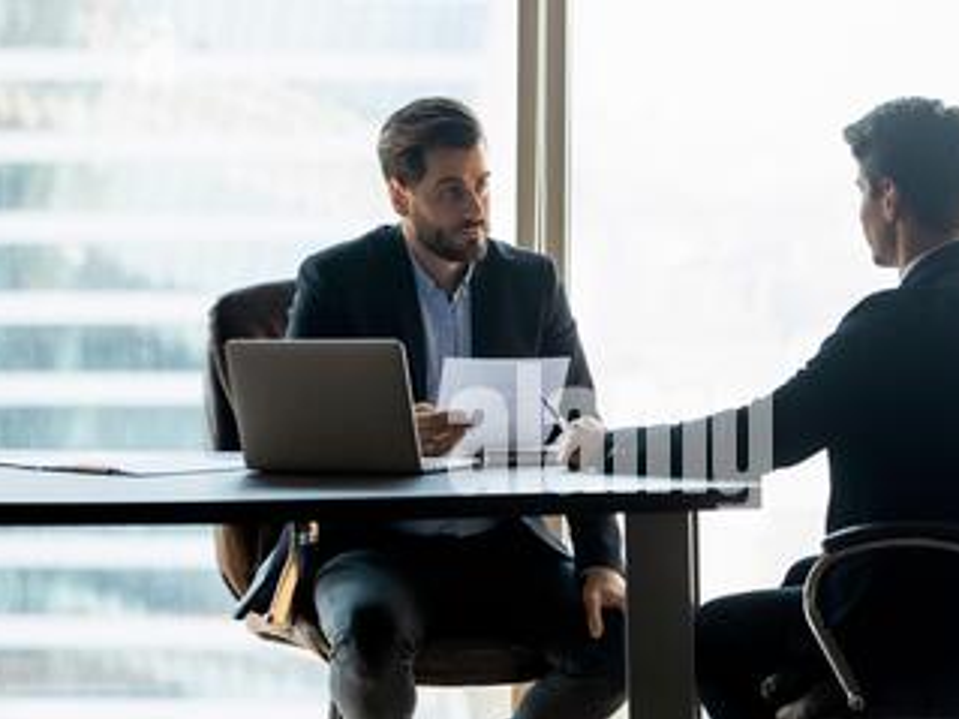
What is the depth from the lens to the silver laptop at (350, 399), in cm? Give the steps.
Opposite edges: (227, 343), (447, 468)
Physical span parallel to the image plane: about 34.2 cm
Span in the image = sqrt((447 - 227)^2 + (468 - 343)^2) = 253 px
Focal length: about 4250 px
Depth = focal length * physical span / span in the image = 4250 * 34.2 / 253 = 574.5 cm
